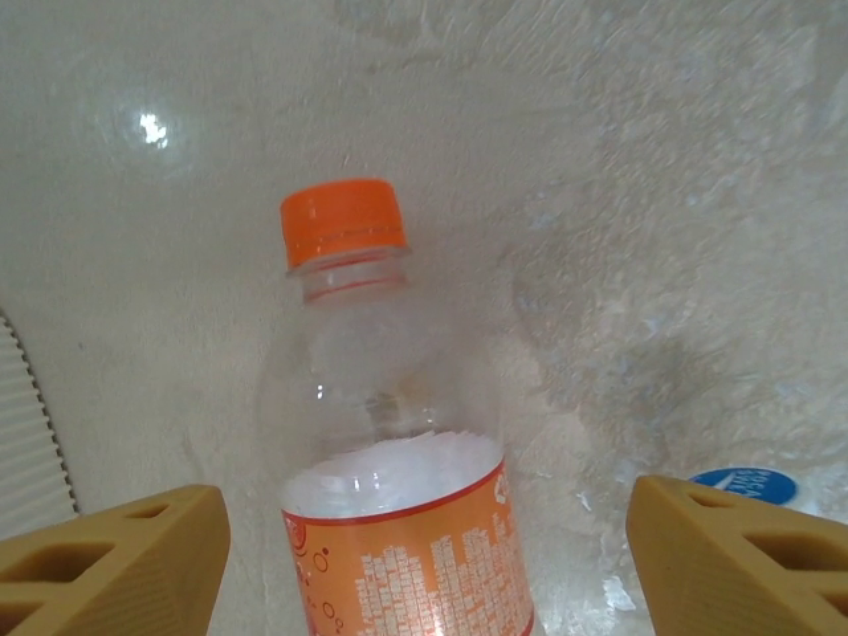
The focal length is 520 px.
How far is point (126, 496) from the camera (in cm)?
18.5
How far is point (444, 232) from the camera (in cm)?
15.9
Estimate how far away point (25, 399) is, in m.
0.181
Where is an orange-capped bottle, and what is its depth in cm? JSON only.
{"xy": [431, 460], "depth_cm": 10.7}
